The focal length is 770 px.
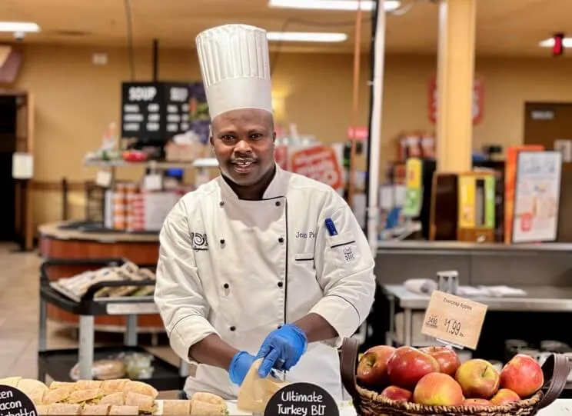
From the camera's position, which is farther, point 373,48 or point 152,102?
point 152,102

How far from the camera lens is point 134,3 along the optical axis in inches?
277

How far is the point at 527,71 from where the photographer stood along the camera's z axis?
26.5 ft

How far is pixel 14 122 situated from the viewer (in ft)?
42.3

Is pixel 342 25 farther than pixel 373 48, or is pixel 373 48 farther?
pixel 342 25

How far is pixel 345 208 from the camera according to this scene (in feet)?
7.56

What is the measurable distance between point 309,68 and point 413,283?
892cm

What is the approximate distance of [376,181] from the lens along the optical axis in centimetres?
423

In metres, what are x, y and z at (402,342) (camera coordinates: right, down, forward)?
(0.60, 0.69, 3.99)

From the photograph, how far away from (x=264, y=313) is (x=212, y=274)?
0.19m

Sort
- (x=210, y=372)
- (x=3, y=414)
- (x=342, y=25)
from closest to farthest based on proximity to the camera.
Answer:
(x=3, y=414) < (x=210, y=372) < (x=342, y=25)

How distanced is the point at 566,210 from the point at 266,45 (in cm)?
304

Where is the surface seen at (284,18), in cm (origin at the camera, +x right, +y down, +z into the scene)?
(-1, -234, 955)

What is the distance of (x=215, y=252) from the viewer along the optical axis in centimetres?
224

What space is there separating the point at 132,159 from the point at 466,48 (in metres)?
2.97

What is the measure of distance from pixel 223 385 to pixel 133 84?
5.69 meters

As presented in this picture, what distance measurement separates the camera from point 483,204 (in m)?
4.65

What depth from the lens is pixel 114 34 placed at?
10.8 metres

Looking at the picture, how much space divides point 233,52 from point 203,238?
56cm

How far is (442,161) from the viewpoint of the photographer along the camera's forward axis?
230 inches

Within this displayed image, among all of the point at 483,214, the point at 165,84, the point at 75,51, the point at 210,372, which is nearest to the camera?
the point at 210,372

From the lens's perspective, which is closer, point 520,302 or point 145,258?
point 520,302

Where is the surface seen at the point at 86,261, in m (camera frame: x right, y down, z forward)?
(-1.16, 0.31, 4.48)
